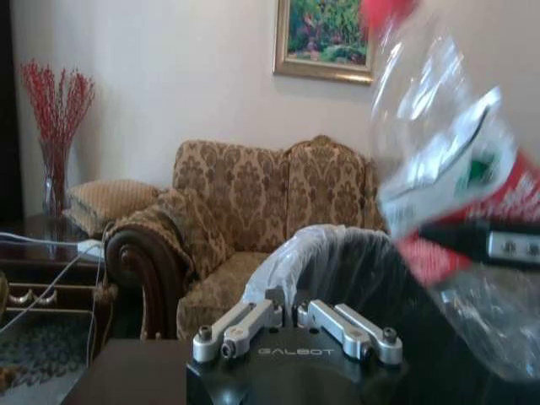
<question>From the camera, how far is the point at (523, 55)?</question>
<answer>Depth: 2.17 m.</answer>
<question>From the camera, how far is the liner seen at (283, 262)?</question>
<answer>Depth: 0.23 m.</answer>
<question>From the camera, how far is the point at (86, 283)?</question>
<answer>Depth: 1.30 m.</answer>
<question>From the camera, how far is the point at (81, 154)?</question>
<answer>Depth: 2.03 m.</answer>
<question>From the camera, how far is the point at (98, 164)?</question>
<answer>Depth: 2.04 m.</answer>
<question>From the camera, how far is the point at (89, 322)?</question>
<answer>Depth: 1.36 m.</answer>
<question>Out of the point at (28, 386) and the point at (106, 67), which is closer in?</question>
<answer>The closer one is the point at (28, 386).</answer>
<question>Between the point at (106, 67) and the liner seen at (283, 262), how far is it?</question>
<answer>Around 2.27 m, point to point.</answer>
